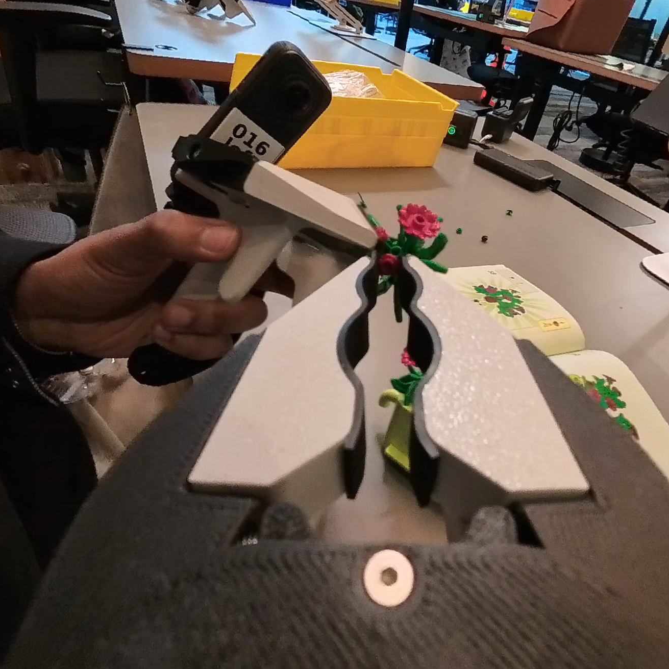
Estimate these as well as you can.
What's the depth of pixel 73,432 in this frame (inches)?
11.3 in
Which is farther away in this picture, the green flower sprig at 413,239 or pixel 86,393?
Pixel 86,393
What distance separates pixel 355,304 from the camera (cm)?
10.5 cm
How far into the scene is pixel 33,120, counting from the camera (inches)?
36.5 in
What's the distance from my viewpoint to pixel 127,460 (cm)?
7.6 cm
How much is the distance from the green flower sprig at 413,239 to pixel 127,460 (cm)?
10.1 cm
